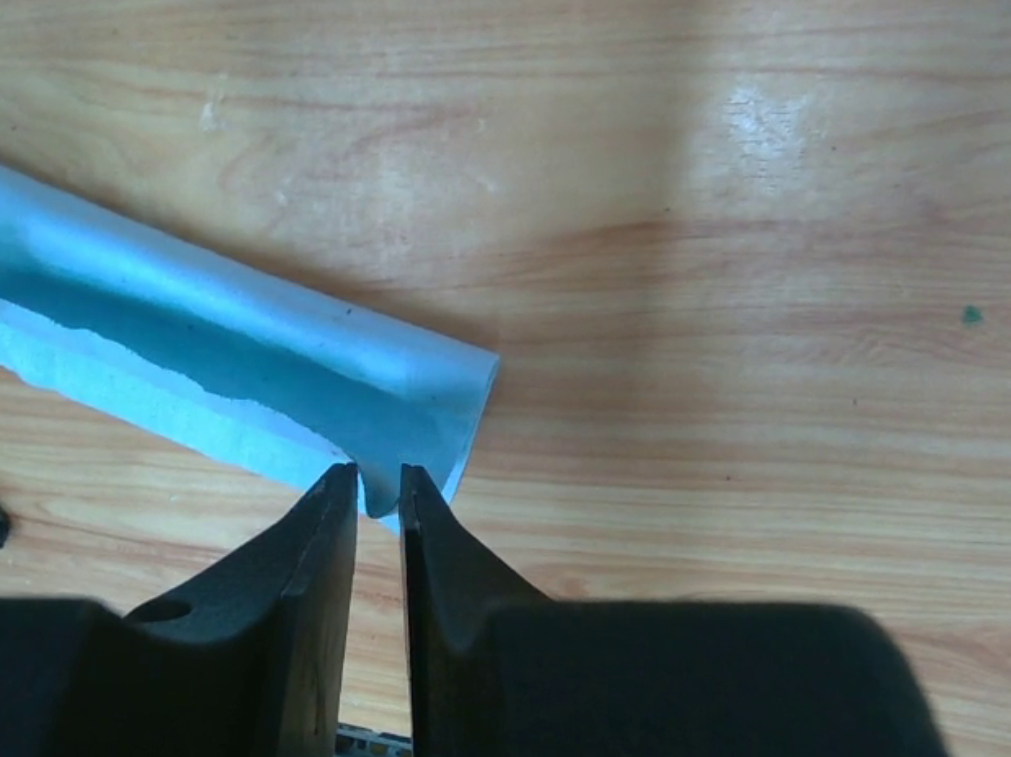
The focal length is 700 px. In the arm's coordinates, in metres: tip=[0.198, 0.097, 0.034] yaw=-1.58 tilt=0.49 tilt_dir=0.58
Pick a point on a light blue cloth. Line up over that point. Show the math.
Light blue cloth: pixel (288, 382)
Going straight down, the gripper lands at: (399, 440)
Error right in the picture ~ -0.028 m
Error up in the picture ~ 0.011 m
Picture right, in the arm's axes = (cos(yaw), sin(yaw)) = (cos(-1.58), sin(-1.58)) = (-0.009, -1.000)
Picture up, in the arm's axes = (-sin(yaw), cos(yaw)) = (1.000, -0.009)
Move = error right * picture right + error up * picture up = -0.028 * (-0.009, -1.000) + 0.011 * (1.000, -0.009) = (0.011, 0.028) m
New position = tip + move = (0.198, 0.097) + (0.011, 0.028) = (0.209, 0.125) m
Length of the move = sqrt(0.011**2 + 0.028**2) = 0.030 m
Lined up before moving (within 0.02 m)? 0.030 >= 0.02, so no
